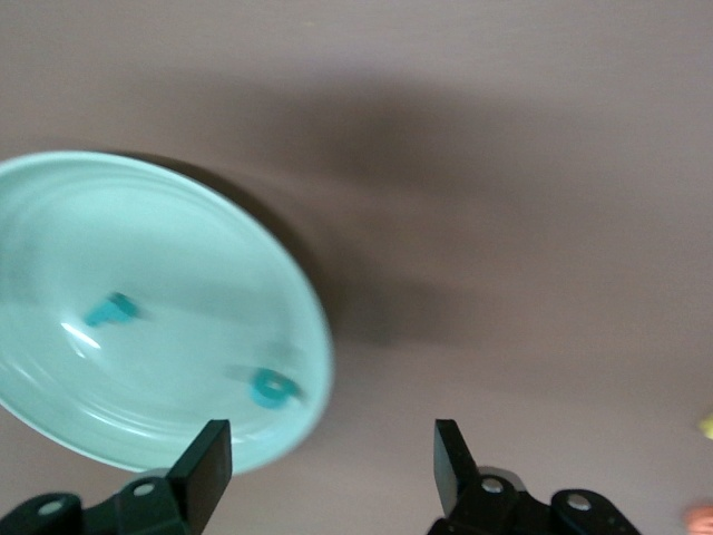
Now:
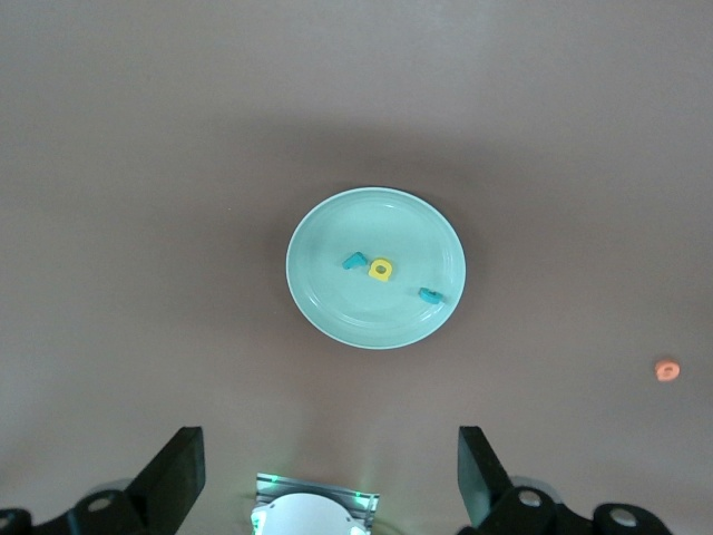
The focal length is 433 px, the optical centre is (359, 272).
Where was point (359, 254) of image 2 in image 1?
[118, 297]
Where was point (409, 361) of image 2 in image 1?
[253, 480]
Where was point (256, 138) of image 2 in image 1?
out of view
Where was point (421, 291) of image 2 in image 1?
[256, 374]
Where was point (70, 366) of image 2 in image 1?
out of view
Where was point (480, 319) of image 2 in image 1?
[377, 422]
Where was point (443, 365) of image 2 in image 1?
[315, 488]
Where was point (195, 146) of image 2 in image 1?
out of view
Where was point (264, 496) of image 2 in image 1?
out of view
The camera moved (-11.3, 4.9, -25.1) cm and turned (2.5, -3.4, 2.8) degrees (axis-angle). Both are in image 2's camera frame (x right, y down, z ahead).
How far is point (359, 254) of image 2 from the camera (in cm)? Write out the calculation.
In image 1: (118, 297)
Lens distortion: small
Without the rotation = (118, 297) rotated by (-2.5, 3.4, -2.8) degrees = (152, 326)
Shift in x = 152 - 359 = -207 px
Pixels from centre = 152 - 359 = -207 px
Depth = (focal length * move right - pixels from centre * move ahead) / shift = (433 * (-11.3) - (-207) * (-25.1)) / (-207) = (-4892.9 - 5195.7) / (-207) = -10088.6 / (-207) = 48.7 cm
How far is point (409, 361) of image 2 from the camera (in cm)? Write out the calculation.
In image 1: (253, 480)
Lens distortion: small
Without the rotation = (253, 480) rotated by (-2.5, 3.4, -2.8) degrees = (289, 505)
Shift in y = 505 - 361 = 144 px
Pixels from centre = 505 - 272 = 233 px
Depth = (focal length * move down - pixels from centre * move ahead) / shift = (433 * 4.9 - 233 * (-25.1)) / 144 = (2121.7 - (-5848.3)) / 144 = 7970 / 144 = 55.3 cm
